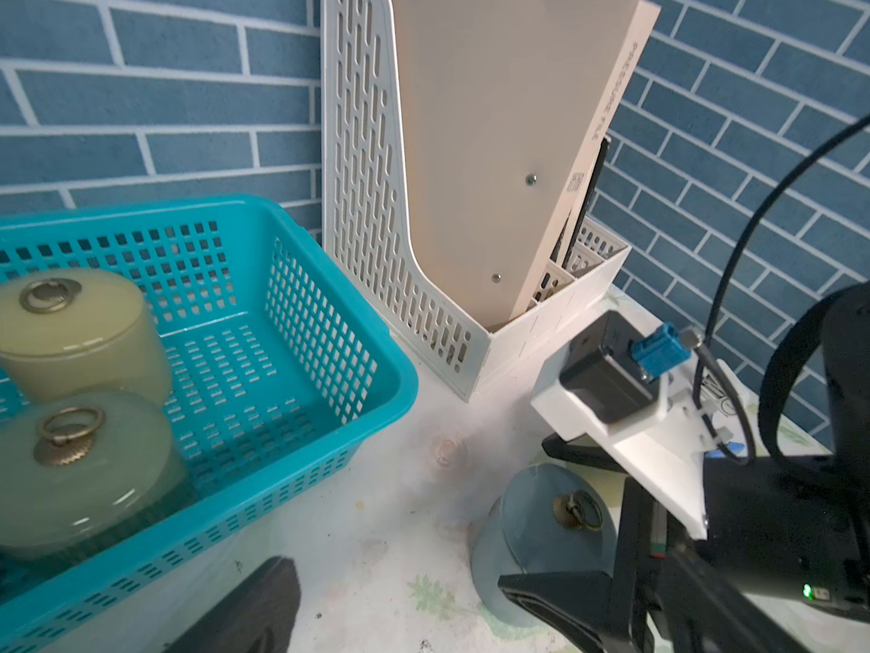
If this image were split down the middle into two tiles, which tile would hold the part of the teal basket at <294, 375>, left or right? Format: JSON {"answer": "left"}
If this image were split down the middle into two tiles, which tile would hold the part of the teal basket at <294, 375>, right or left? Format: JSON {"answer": "left"}
